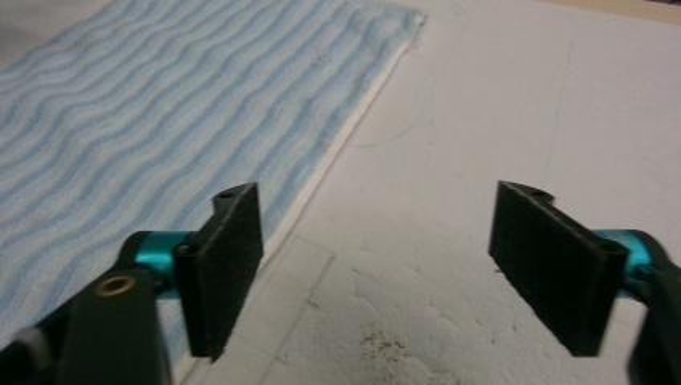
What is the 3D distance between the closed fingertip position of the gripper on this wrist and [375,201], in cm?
5.8

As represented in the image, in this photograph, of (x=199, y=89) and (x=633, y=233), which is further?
(x=199, y=89)

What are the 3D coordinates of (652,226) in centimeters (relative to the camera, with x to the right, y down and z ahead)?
(13.9, 1.6, 15.5)

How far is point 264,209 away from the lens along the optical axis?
0.559 ft

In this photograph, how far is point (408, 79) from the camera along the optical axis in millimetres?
223

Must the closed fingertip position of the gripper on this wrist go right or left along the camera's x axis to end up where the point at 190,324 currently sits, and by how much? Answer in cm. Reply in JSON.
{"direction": "left", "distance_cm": 3.8}

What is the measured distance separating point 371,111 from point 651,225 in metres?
0.145

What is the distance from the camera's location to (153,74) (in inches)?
9.40

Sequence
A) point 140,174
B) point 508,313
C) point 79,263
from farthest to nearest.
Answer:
point 140,174, point 79,263, point 508,313

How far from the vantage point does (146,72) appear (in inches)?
9.48

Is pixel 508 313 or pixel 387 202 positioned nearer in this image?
pixel 508 313

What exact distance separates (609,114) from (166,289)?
0.769 ft

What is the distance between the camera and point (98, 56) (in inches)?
10.06

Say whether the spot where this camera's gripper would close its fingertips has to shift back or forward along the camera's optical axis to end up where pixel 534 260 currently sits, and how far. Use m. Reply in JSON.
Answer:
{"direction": "back", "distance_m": 0.029}

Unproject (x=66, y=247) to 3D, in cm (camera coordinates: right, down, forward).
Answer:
(-12.9, 2.6, 16.3)

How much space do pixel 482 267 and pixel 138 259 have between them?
12.8 cm

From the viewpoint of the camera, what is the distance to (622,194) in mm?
165

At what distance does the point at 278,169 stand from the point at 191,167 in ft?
0.157

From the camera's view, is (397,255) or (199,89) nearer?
(397,255)

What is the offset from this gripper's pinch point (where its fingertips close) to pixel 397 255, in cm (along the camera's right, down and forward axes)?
(1.6, 2.1, 4.0)

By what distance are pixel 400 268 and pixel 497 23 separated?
210 millimetres

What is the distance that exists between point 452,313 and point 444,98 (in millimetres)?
129

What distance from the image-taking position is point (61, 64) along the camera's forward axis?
25.1 centimetres

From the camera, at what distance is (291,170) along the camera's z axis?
184 mm

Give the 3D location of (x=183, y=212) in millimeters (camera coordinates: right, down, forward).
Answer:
(-77, 10, 172)

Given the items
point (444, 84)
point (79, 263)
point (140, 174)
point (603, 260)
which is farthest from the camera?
point (444, 84)

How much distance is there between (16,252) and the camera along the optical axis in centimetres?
16.3
